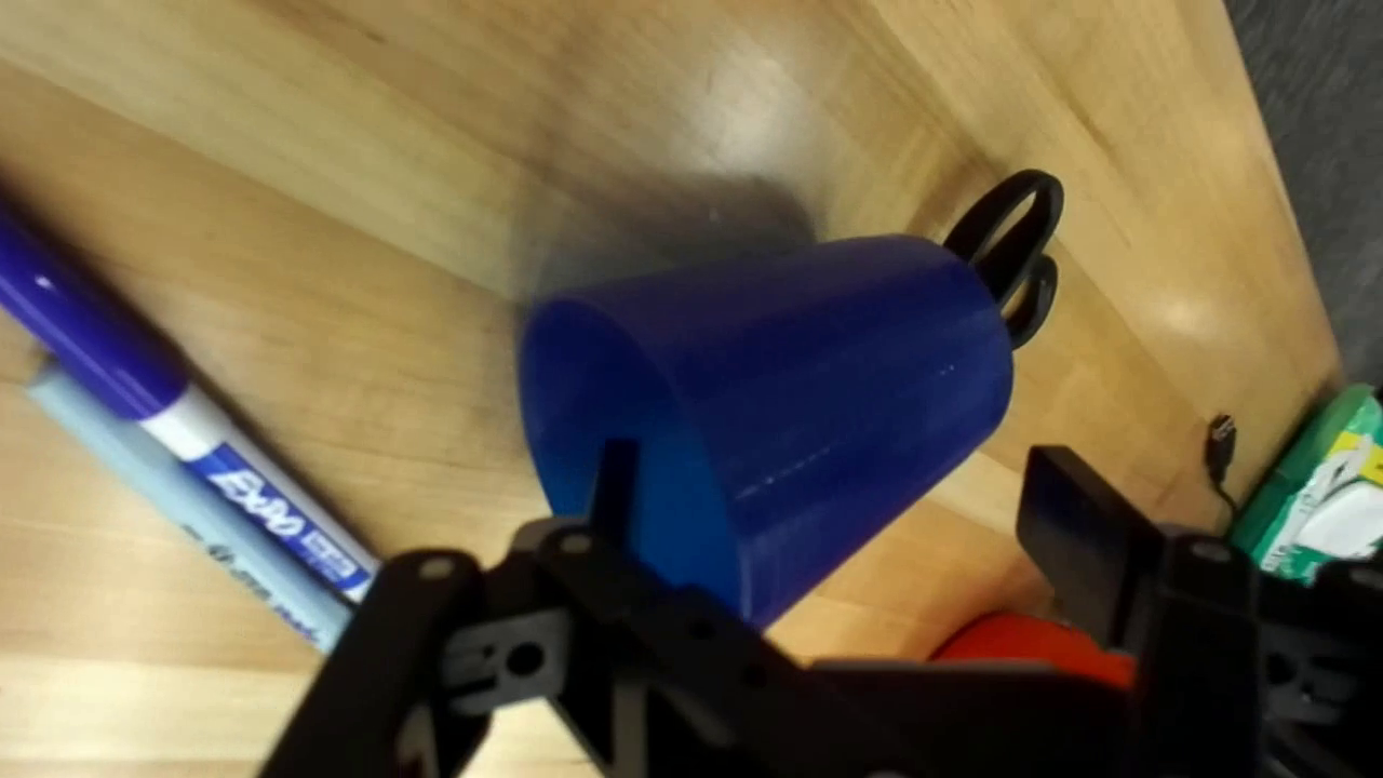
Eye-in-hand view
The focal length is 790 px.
Operator: Teleop here, how wide is the blue cup so I can set the jaws?
Robot: 70mm
Operator: What's the length of the vector from the blue cup near column 843, row 369 to the purple marker near column 271, row 501?
Robot: 116mm
Operator: What would the blue cup measure tip to tip?
Robot: 114mm
